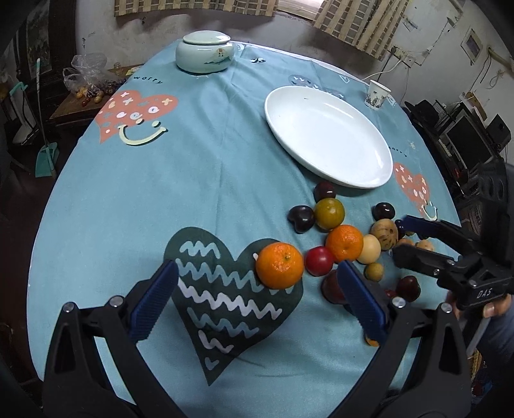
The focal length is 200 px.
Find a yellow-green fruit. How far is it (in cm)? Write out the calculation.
Pixel: (328, 213)
Endpoints: (321, 199), (335, 227)
Size in the image = sqrt((335 - 321)**2 + (227 - 199)**2) = 31 px
True size ~ 3.6 cm
Depth = focal length * true size / size in the image = 200 * 3.6 / 31 = 23.2 cm
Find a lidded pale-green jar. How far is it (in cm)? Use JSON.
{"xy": [206, 55], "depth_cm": 31.2}
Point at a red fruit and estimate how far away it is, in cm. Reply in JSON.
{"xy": [319, 261], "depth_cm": 19.1}
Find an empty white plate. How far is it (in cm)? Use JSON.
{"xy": [328, 135], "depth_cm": 32.9}
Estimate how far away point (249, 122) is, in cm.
29.4
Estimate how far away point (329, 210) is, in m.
0.212
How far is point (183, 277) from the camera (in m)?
0.170
